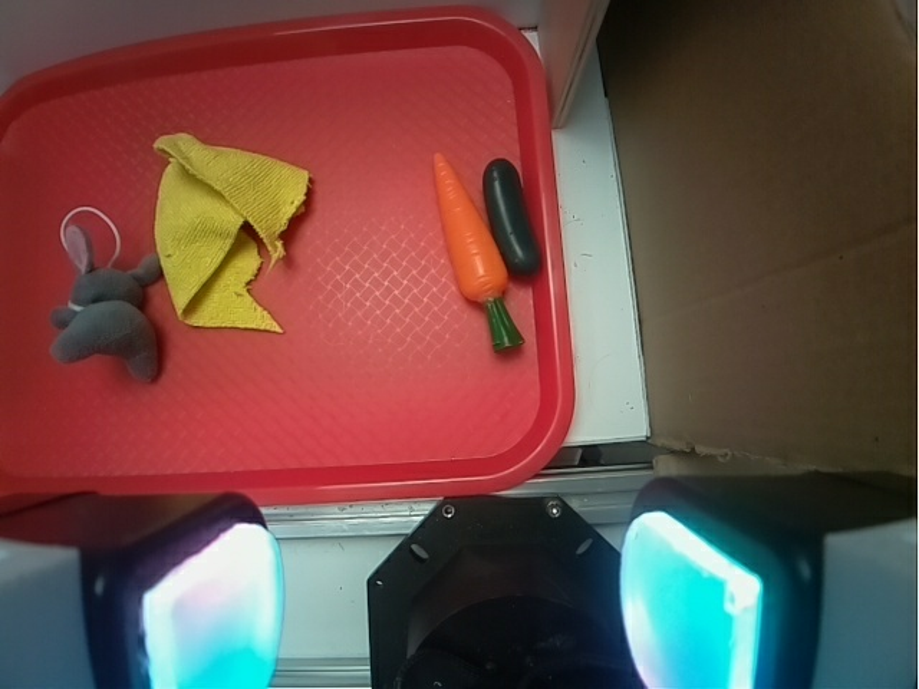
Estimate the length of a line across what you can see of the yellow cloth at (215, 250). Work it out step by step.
Real span ≈ 10.8 cm
Edge pixels: (201, 328), (234, 149)
Span in the image = √((234 - 201)² + (328 - 149)²) = 182 px
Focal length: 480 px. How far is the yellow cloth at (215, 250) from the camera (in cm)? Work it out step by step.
Distance = focal length × real span / span in the image = 480 × 10.8 / 182 = 28.5 cm
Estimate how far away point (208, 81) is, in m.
0.305
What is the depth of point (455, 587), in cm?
22.0
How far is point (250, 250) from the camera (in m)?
0.286
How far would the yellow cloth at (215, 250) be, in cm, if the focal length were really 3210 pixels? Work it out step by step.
Distance = focal length × real span / span in the image = 3210 × 10.8 / 182 = 190.5 cm
